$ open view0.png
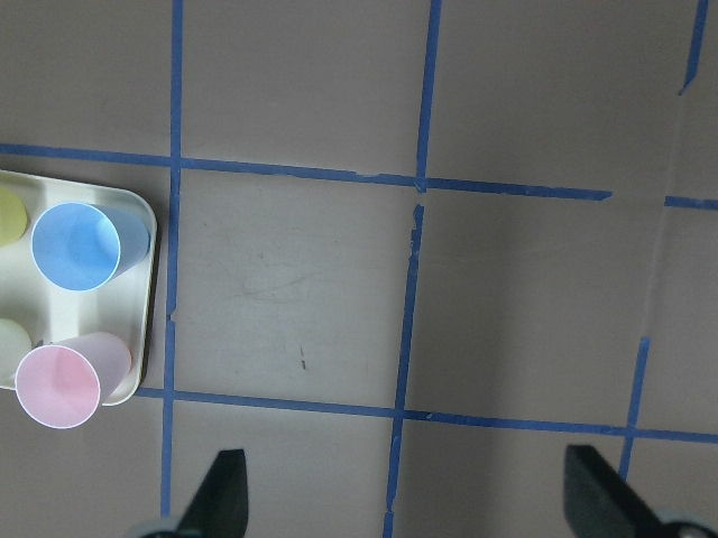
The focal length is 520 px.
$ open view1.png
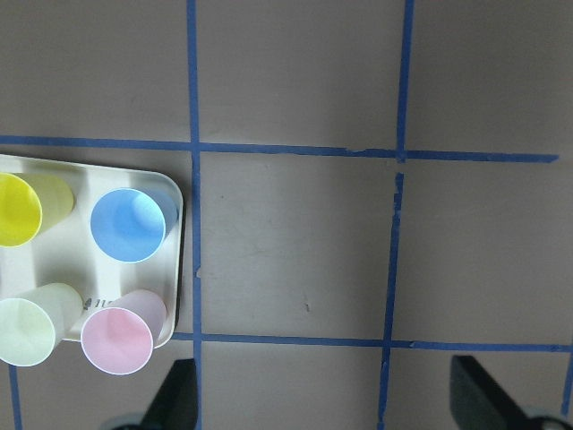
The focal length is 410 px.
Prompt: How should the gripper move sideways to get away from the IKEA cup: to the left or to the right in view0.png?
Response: right

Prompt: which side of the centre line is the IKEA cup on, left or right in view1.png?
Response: left

